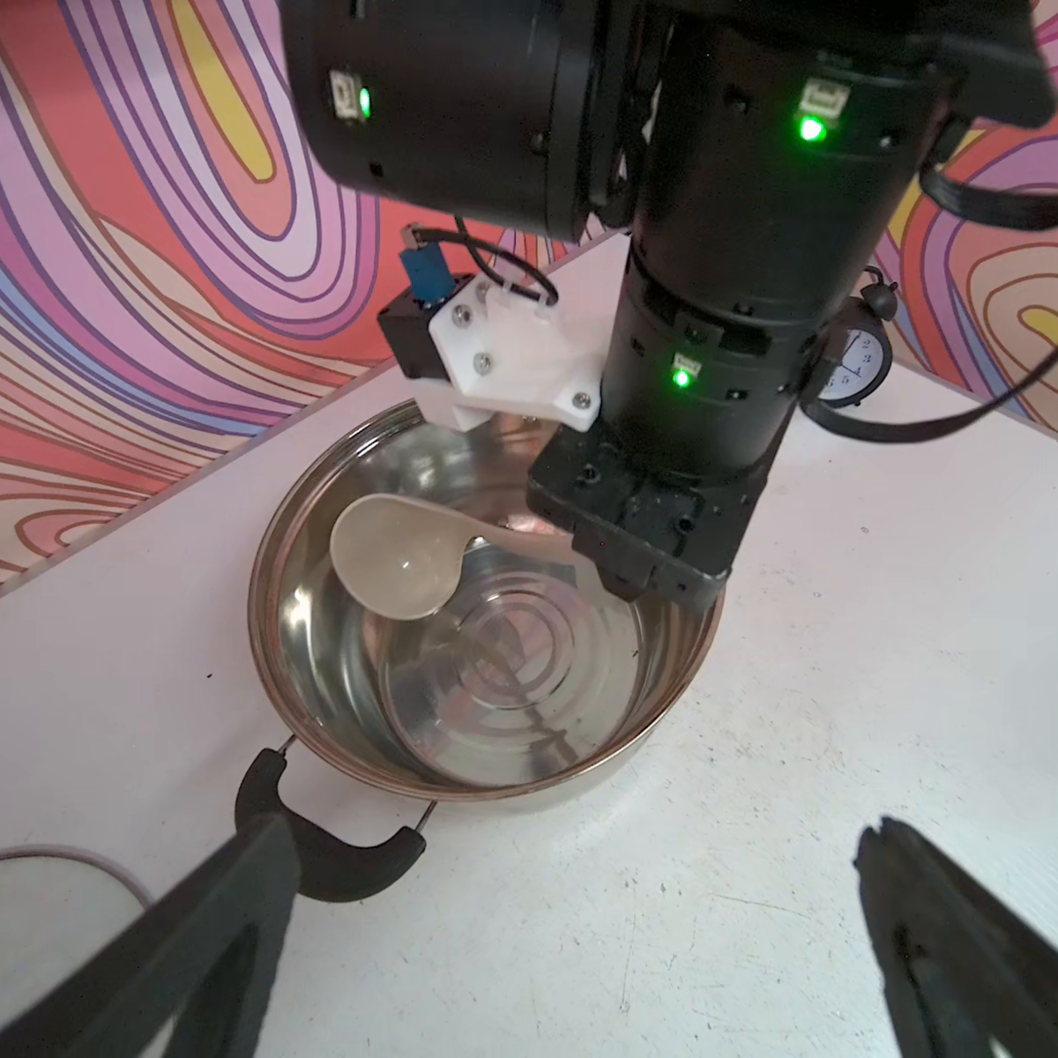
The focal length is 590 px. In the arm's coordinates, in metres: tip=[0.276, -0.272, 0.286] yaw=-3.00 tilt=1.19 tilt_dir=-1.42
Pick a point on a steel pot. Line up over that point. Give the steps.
Steel pot: pixel (325, 651)
Going straight down, the gripper lands at: (588, 1003)
Gap right in the image ~ -0.154 m
Gap up in the image ~ 0.150 m
Image right, in the arm's axes = (cos(yaw), sin(yaw)) = (cos(-3.00), sin(-3.00)) = (-0.990, -0.141)
Image up, in the arm's axes = (-sin(yaw), cos(yaw)) = (0.141, -0.990)
Move = gap right * image right + gap up * image up = -0.154 * (-0.990, -0.141) + 0.150 * (0.141, -0.990) = (0.174, -0.127) m
New position = tip + move = (0.276, -0.272) + (0.174, -0.127) = (0.450, -0.399) m
Distance to move = sqrt(0.174**2 + (-0.127)**2) = 0.215 m
Already lined up (within 0.02 m)? 0.215 >= 0.02, so no
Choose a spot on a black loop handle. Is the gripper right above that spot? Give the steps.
Black loop handle: pixel (378, 868)
Going straight down, the gripper lands at: (588, 1003)
Gap right in the image ~ -0.086 m
Gap up in the image ~ 0.034 m
Image right, in the arm's axes = (cos(yaw), sin(yaw)) = (cos(-3.00), sin(-3.00)) = (-0.990, -0.141)
Image up, in the arm's axes = (-sin(yaw), cos(yaw)) = (0.141, -0.990)
Move = gap right * image right + gap up * image up = -0.086 * (-0.990, -0.141) + 0.034 * (0.141, -0.990) = (0.090, -0.022) m
New position = tip + move = (0.276, -0.272) + (0.090, -0.022) = (0.366, -0.294) m
Distance to move = sqrt(0.090**2 + (-0.022)**2) = 0.093 m
Lined up (within 0.02 m)? 0.093 >= 0.02, so no
